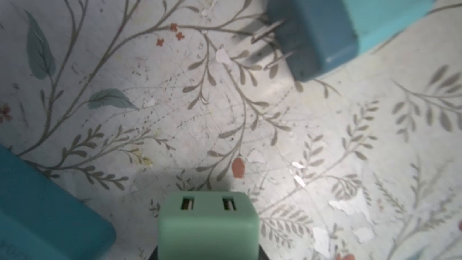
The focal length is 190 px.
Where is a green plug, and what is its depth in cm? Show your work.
Position in the image: (207, 220)
Edges: (157, 253), (258, 253)
Apparent size = 258 - 157 = 101 px
True size ≈ 3.9 cm
Depth = focal length × true size / apparent size = 190 × 3.9 / 101 = 7.3 cm
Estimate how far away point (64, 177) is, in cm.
10.7
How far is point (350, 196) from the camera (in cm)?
10.3
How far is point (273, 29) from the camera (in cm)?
9.3
